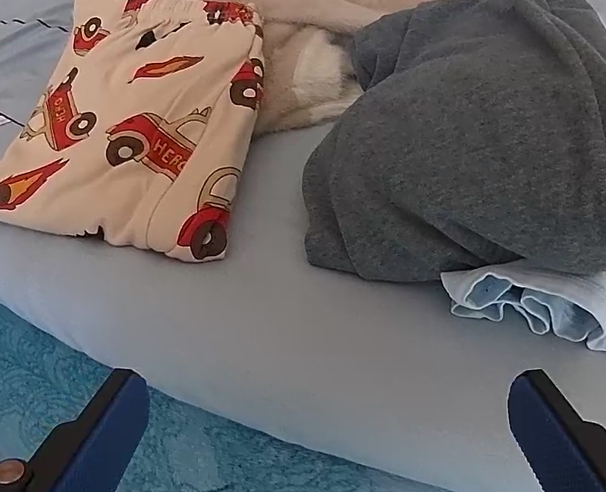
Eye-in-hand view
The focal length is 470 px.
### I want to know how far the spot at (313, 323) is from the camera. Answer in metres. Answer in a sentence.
The distance from the camera to the spot at (313, 323) is 0.229 meters.

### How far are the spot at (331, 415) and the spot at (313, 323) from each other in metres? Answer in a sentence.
Measured point to point, the spot at (331, 415) and the spot at (313, 323) are 0.047 meters apart.

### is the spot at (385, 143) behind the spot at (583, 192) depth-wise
yep

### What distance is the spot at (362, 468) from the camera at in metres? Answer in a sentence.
Looking through the camera, the spot at (362, 468) is about 0.217 meters away.

